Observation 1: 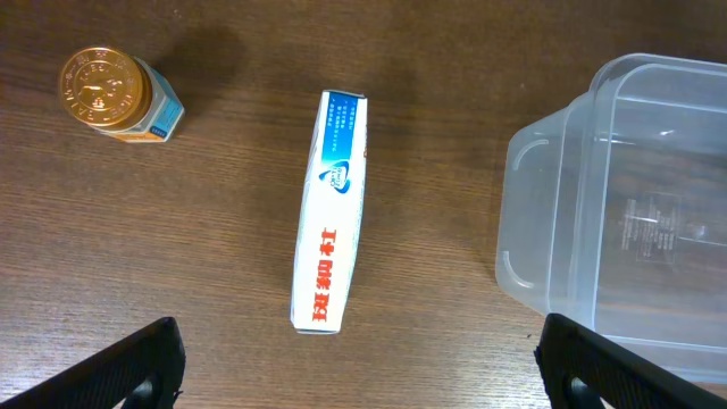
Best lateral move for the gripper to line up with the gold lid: left.
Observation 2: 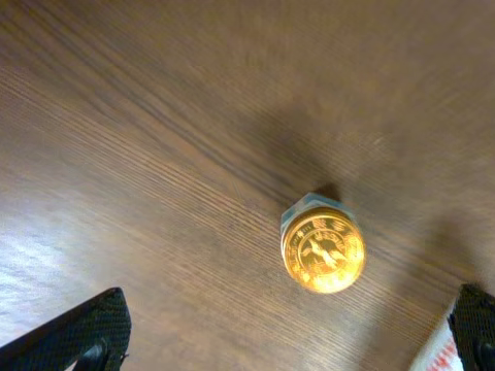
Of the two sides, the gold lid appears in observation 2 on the right.
